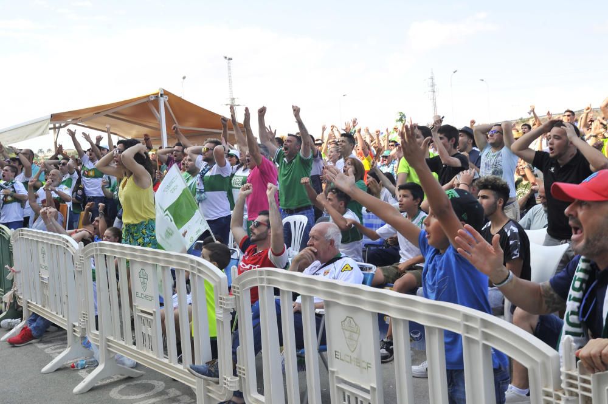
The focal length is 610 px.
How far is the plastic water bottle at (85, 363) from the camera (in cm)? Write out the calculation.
Edge pixels: (69, 367), (97, 361)
True span ≈ 29.6 cm
Apparent span = √((97 - 69)² + (367 - 361)²) = 29 px
Distance from the camera = focal length · true span / apparent span = 610 · 29.6 / 29 = 622.6 cm
